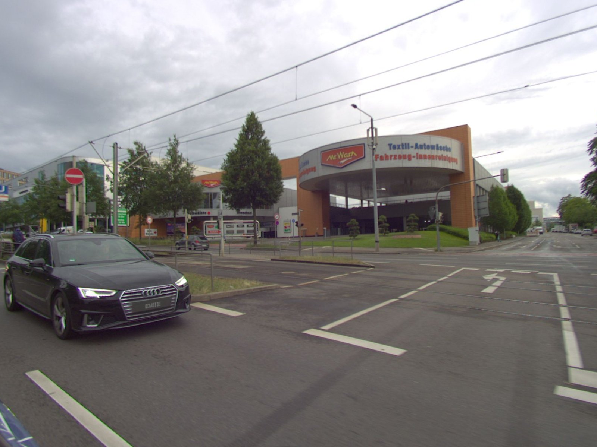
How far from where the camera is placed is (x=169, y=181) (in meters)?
46.7

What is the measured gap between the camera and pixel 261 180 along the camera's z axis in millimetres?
37923

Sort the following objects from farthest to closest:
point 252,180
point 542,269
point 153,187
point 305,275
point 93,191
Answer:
point 93,191 → point 153,187 → point 252,180 → point 542,269 → point 305,275

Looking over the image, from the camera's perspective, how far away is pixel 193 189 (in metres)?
46.4

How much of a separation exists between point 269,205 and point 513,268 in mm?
26760

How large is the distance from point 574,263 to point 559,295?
11.1 meters

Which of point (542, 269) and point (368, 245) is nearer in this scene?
point (542, 269)

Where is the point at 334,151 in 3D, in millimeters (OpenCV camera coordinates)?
(5808, -11197, 59697)

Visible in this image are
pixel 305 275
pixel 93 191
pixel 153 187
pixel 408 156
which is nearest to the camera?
pixel 305 275

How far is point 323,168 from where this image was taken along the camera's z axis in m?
61.3

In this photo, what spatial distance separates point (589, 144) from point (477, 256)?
24.0m

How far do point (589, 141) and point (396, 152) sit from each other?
76.7ft

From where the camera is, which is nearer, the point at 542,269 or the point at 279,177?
the point at 542,269

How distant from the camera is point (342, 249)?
3699 centimetres

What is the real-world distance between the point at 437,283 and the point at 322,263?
6.80m

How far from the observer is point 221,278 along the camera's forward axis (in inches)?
460

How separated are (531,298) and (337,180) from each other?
57.1 m

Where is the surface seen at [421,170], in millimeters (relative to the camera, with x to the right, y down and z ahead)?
(19199, -8068, 58474)

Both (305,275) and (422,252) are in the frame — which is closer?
(305,275)

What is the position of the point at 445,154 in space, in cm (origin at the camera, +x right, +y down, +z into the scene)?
(2315, -1065, 5912)

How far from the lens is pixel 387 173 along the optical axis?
59786 mm

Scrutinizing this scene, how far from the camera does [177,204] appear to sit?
4623cm

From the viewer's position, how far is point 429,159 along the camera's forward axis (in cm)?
5742
